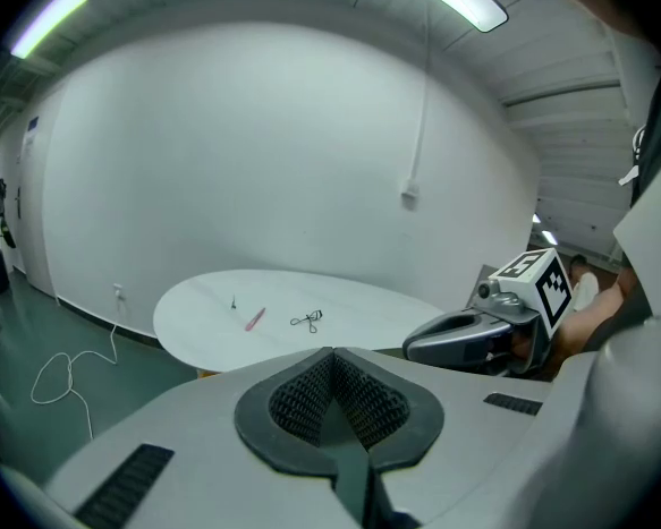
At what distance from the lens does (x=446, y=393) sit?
0.157 feet

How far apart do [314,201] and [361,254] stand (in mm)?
388

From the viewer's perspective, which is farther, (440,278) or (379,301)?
(440,278)

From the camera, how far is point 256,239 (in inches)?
32.68

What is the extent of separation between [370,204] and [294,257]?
50.1cm

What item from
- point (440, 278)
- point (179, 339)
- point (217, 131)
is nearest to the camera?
point (179, 339)

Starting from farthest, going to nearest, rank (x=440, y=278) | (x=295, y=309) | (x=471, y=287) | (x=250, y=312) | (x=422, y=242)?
1. (x=471, y=287)
2. (x=440, y=278)
3. (x=422, y=242)
4. (x=295, y=309)
5. (x=250, y=312)

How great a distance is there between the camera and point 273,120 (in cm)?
67.3

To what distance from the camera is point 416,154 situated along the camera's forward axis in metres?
0.849

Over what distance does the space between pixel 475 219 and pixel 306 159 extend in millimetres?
1281

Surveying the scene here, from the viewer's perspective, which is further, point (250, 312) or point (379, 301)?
point (379, 301)

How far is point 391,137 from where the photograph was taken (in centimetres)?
79.6

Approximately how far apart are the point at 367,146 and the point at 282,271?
2.634 feet

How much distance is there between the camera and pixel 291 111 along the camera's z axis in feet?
2.207

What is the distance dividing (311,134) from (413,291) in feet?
3.747

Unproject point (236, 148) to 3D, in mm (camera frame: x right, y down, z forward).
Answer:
(-458, -568, 681)

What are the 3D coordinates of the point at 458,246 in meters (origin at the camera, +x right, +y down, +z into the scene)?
(0.949, -0.134, 1.101)

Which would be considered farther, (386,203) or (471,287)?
(471,287)

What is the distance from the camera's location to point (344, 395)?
8.9cm

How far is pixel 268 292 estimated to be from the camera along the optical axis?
630 mm

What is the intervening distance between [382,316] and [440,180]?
933mm

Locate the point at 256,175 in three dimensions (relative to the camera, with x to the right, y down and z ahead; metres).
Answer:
(-0.358, -0.438, 0.741)

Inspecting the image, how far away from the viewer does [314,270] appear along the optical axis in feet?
3.071
